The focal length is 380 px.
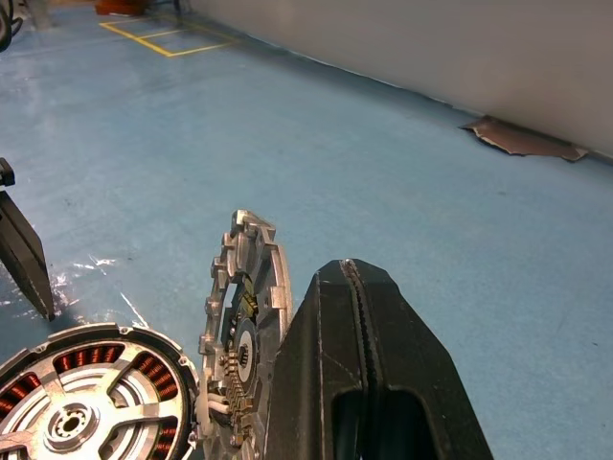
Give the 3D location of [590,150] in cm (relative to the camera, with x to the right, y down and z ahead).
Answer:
(33.5, -9.5, 43.9)

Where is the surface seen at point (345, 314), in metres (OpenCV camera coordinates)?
(0.008, 0.016, 0.072)

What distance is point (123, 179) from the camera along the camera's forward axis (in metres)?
0.356

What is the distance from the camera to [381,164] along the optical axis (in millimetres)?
409

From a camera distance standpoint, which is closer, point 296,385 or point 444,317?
point 296,385

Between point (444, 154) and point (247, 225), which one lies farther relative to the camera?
point (444, 154)

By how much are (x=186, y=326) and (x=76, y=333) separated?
0.203 feet

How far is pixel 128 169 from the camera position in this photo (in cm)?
37.0

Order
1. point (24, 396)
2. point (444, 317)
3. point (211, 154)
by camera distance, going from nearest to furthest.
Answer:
1. point (24, 396)
2. point (444, 317)
3. point (211, 154)

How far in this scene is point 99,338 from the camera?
0.581 ft

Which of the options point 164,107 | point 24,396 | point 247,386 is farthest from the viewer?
point 164,107

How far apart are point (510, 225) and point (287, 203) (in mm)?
194

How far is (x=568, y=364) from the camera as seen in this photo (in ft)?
0.724

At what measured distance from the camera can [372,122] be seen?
0.499 meters

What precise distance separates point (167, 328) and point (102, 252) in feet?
0.310

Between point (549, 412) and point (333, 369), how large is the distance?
0.654ft

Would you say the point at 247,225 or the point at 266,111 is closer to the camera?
the point at 247,225

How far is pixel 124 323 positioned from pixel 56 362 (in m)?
0.060

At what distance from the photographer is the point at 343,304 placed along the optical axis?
7.5cm

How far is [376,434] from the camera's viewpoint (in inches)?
2.47

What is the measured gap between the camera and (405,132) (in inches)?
18.87

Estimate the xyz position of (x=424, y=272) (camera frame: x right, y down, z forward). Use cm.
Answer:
(9.1, 3.1, 28.4)

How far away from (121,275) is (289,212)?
141 millimetres
